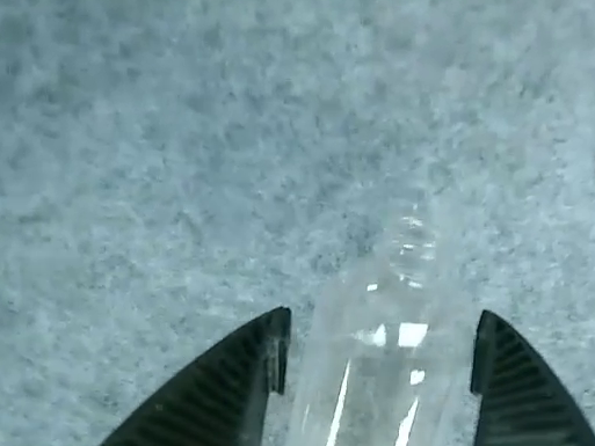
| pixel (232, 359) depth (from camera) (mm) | 105 |
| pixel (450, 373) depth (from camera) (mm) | 149 |
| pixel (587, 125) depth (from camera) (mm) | 128 |
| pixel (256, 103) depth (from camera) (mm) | 134 |
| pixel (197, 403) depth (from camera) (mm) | 93 |
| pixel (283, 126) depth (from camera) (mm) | 135 |
